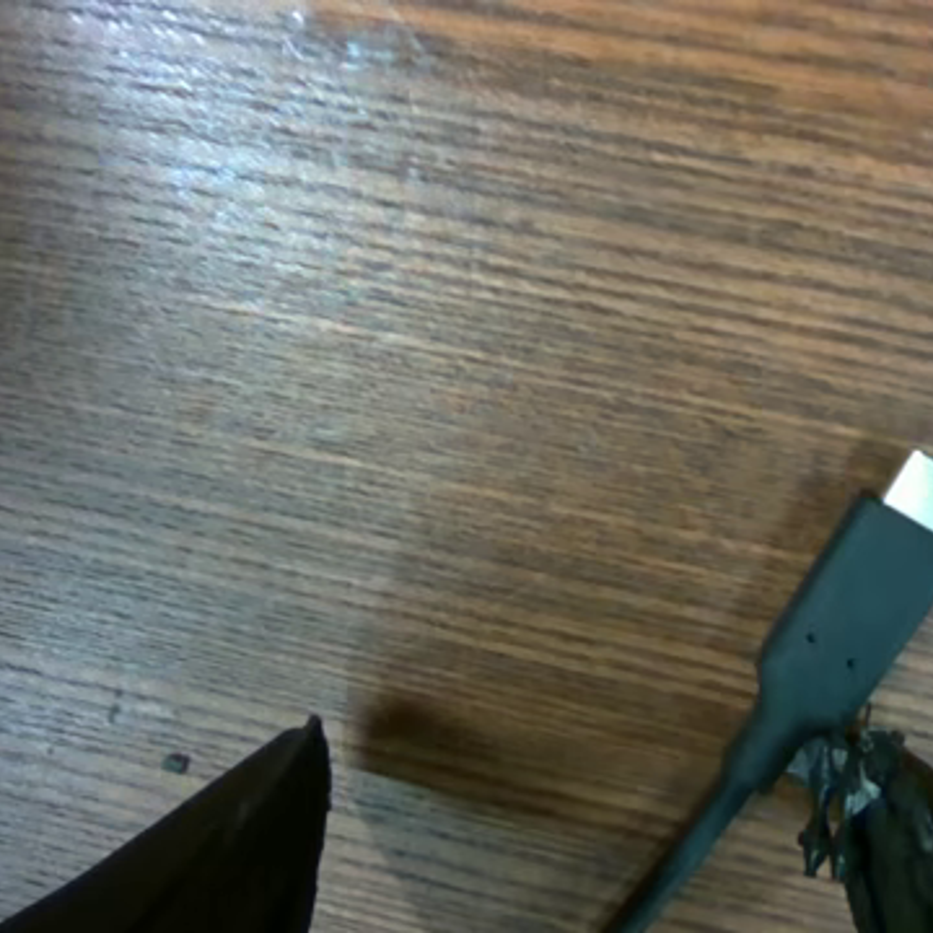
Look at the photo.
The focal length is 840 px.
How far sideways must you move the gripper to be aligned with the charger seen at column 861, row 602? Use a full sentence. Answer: The lateral shift required before the jaws line up with the charger seen at column 861, row 602 is 3.0 cm to the right.
